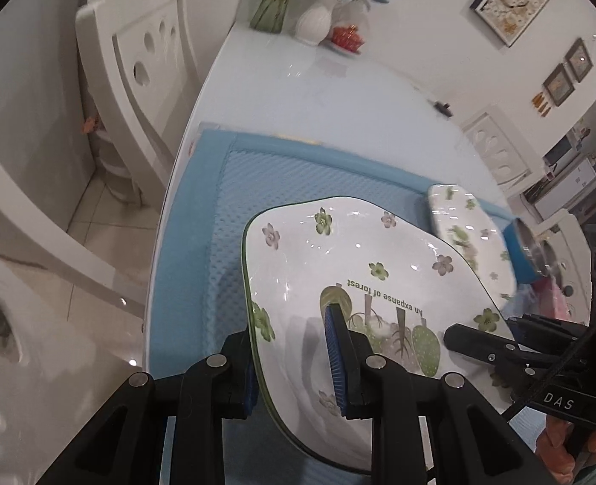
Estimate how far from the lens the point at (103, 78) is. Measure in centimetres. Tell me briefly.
Roughly 15.8 cm from the viewpoint.
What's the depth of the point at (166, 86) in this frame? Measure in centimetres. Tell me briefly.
32.3 cm.
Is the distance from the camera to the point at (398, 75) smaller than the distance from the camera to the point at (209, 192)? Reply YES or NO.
NO.
